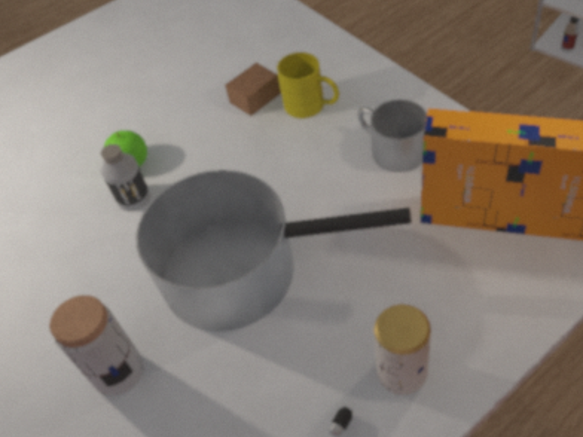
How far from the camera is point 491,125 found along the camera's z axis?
85.7 centimetres

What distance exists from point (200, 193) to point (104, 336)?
0.894 ft

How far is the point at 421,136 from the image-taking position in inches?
40.37

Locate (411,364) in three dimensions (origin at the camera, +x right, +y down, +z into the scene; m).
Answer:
(0.140, 0.172, 0.774)

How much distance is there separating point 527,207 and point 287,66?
0.486 metres

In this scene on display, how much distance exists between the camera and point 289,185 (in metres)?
1.087

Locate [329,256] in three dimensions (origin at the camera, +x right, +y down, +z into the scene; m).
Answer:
(0.057, 0.056, 0.991)

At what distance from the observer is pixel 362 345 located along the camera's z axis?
89.5 centimetres

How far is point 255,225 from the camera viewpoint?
104.1 cm

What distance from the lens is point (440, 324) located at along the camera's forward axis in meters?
0.898

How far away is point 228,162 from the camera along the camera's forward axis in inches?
44.68

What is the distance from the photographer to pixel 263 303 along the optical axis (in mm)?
920

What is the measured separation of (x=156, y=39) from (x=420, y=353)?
2.940 ft

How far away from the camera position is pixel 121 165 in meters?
1.031

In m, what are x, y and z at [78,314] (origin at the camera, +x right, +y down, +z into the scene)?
(-0.247, 0.112, 0.805)

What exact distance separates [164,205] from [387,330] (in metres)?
0.382
